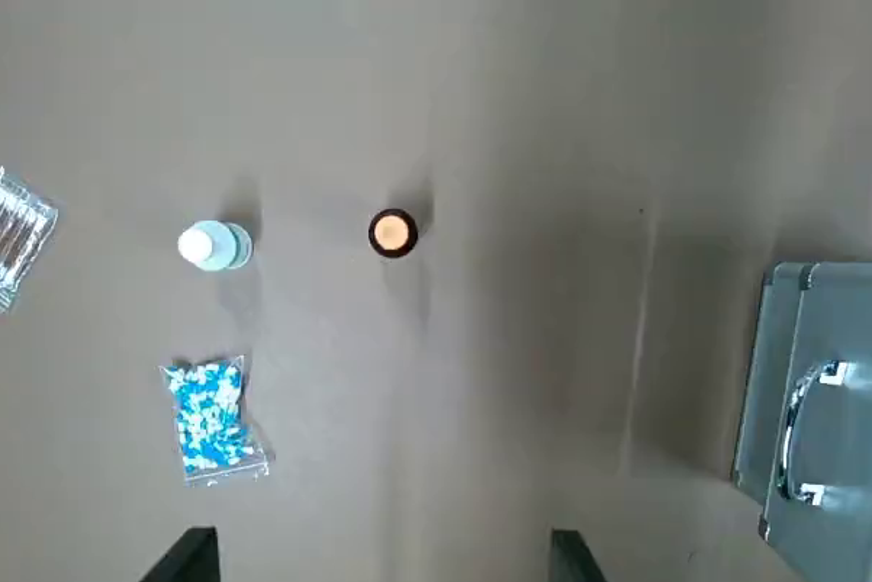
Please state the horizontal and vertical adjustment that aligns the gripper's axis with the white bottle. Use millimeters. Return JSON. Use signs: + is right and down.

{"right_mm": -175, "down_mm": -104}

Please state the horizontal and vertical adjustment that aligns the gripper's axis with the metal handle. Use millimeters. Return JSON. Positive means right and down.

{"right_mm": 303, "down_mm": -9}

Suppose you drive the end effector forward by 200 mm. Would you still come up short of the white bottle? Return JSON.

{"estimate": true}

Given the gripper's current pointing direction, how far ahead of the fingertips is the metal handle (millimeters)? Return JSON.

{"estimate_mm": 254}

